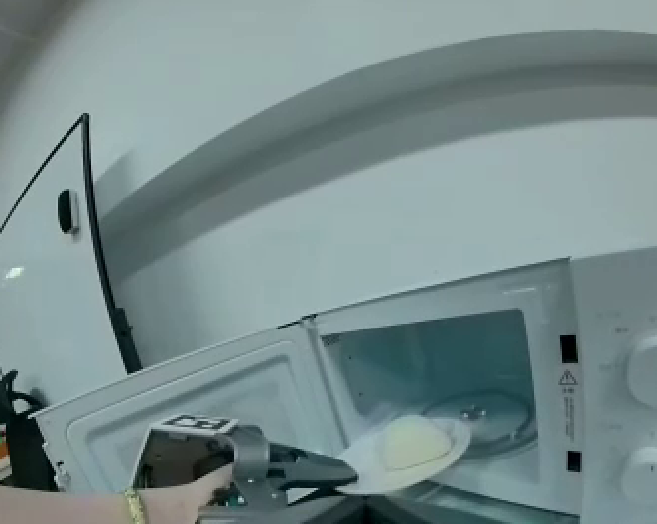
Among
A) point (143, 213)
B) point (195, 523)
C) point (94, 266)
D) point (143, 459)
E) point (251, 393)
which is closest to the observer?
point (195, 523)

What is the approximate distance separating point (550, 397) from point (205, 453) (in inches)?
11.91

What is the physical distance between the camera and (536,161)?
0.658 m

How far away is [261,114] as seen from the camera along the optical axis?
727mm

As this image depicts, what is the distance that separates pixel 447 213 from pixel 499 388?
44.3 cm

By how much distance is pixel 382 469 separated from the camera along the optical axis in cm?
25.5

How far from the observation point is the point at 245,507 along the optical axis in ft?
0.472

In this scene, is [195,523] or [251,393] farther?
[251,393]

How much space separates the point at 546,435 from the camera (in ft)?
0.625

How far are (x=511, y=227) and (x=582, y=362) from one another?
0.607 meters

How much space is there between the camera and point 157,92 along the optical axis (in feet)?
2.797

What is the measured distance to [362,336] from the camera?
1.580 ft

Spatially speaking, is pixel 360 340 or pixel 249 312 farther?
pixel 249 312

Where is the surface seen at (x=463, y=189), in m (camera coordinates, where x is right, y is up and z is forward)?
(0.326, 0.191, 0.713)

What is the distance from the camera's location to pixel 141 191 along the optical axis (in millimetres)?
872

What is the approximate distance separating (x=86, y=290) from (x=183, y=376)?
0.628 meters

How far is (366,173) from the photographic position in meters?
0.794

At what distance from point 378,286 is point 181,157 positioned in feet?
2.059

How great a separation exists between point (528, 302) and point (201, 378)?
0.357 meters

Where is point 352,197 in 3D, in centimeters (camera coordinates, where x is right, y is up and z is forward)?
(6.0, 17.0, 80.2)

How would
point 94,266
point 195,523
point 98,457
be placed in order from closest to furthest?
point 195,523, point 98,457, point 94,266

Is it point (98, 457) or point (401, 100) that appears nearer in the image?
point (98, 457)

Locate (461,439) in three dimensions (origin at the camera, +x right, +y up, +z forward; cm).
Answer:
(14.3, -18.6, 26.3)
